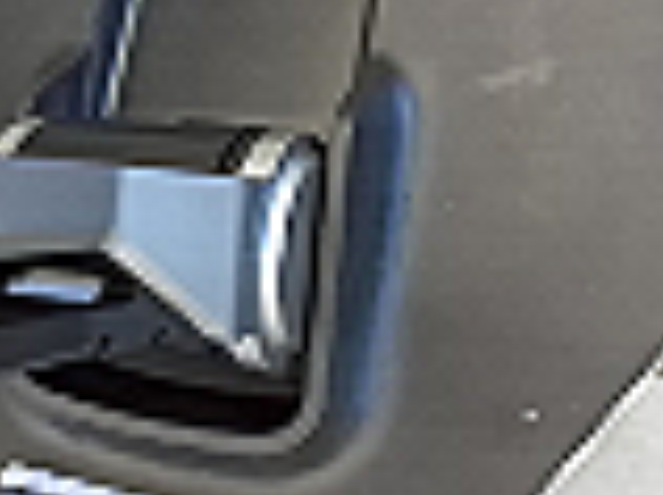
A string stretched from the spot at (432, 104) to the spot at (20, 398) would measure 31.5 cm.
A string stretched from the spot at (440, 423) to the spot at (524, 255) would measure 9.5 cm.
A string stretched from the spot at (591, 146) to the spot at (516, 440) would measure 15.2 cm.
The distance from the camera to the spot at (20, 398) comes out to 48.5 cm.
